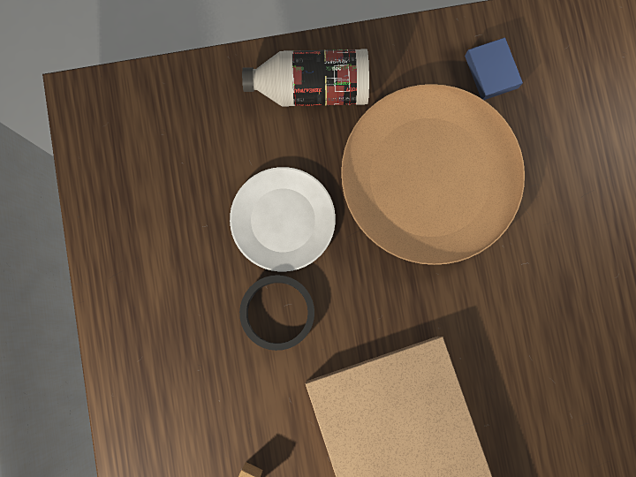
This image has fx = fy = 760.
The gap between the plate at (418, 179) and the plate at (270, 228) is 19mm.
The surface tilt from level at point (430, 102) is 25 degrees.
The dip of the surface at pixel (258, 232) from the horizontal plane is 1 degree.
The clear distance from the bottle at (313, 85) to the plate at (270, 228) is 77mm.
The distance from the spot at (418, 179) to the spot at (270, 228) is 200mm.
